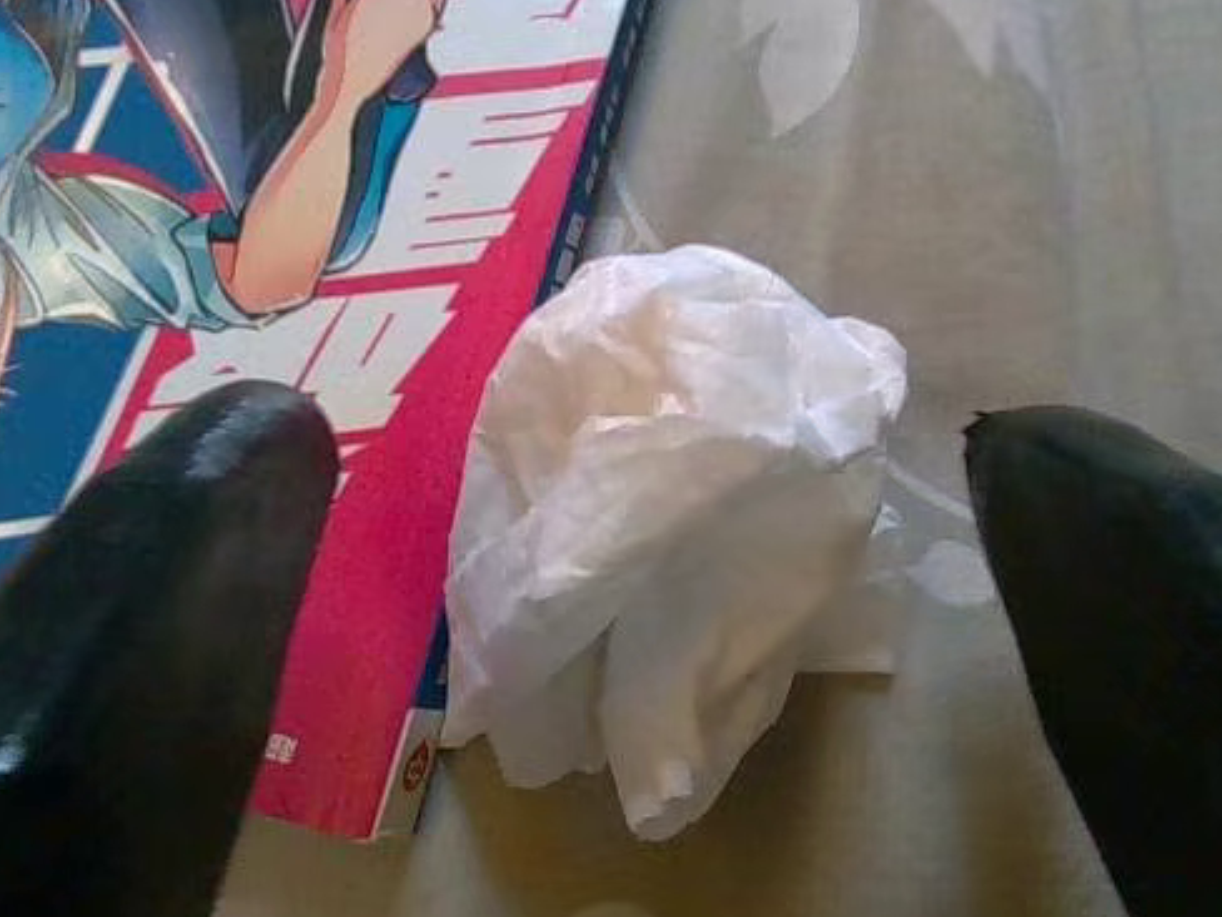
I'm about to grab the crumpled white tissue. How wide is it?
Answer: Around 5.6 cm
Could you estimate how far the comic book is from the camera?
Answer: Around 13.8 cm
